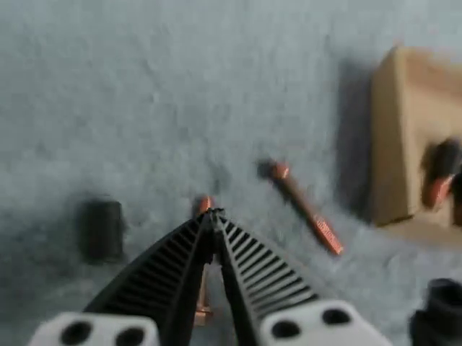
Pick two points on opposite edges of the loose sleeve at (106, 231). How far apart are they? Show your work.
Actual size ≈ 2.8 cm
Edges: (76, 231), (123, 231)
Size in the image = 123 - 76 = 47 px
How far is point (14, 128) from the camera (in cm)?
20.4
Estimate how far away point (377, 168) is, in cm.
24.0
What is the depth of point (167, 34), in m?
0.266
